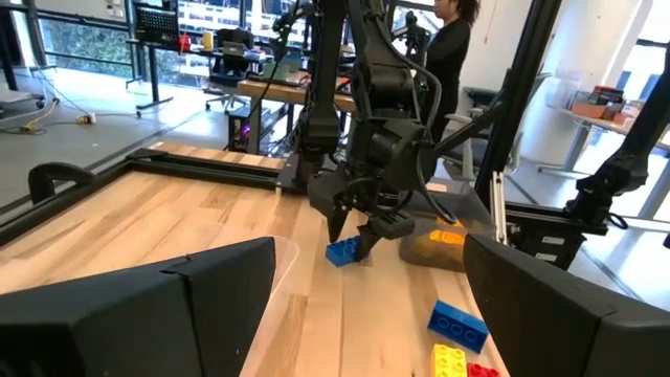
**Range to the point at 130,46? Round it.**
Approx. 4.2 meters.

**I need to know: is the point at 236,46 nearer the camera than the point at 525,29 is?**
No.

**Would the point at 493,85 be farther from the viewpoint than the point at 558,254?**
Yes.

